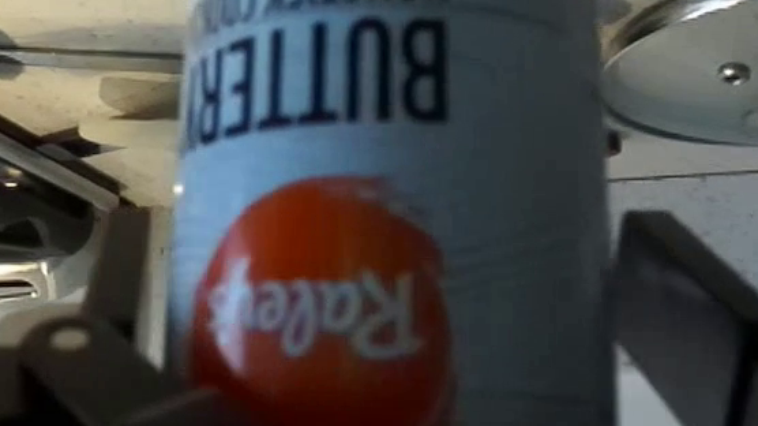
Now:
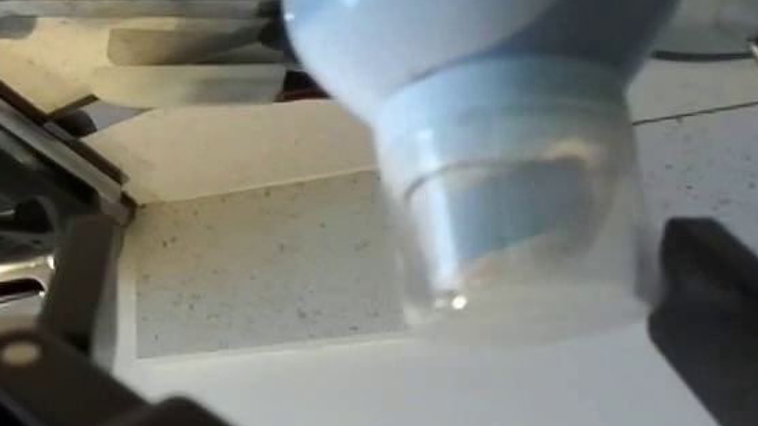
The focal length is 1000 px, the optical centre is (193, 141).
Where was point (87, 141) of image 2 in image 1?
[85, 159]
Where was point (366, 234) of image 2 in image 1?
hidden
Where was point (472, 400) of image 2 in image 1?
out of view
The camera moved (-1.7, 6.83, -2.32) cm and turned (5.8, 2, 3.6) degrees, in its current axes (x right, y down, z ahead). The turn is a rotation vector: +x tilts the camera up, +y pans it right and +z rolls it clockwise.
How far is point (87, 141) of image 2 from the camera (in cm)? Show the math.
Same point in image 1: (85, 159)
Lens distortion: small
With the camera's turn undone = (85, 159) rotated by (-5.8, -2, -3.6) degrees = (53, 269)
Parallax in y = 269 - 141 = 128 px
Pixels from centre = 269 - 141 = 128 px
Depth = (focal length · move down - pixels from centre · move ahead) / parallax = (1000 · 6.83 - 128 · (-2.32)) / 128 = (6830 - (-296.96)) / 128 = 7126.96 / 128 = 55.7 cm
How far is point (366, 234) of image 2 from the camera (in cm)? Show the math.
Same point in image 1: hidden, so can't triangulate
Depth by eye ≈ 59.7 cm
